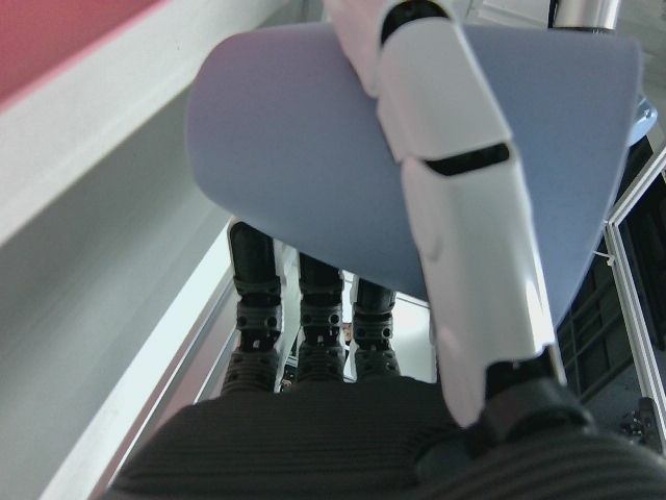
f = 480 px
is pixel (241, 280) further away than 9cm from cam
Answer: Yes.
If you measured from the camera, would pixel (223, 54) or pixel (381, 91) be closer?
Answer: Pixel (381, 91).
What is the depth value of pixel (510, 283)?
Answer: 7.3cm.
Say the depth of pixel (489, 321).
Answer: 7.4cm.
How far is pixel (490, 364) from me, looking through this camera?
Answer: 7.4cm.
